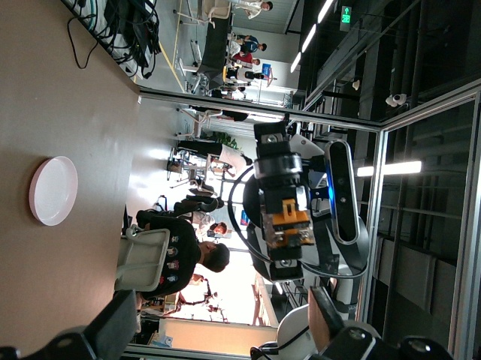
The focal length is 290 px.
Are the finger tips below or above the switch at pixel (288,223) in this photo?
below
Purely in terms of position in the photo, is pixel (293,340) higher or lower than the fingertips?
lower
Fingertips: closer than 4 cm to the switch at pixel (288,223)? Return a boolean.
false
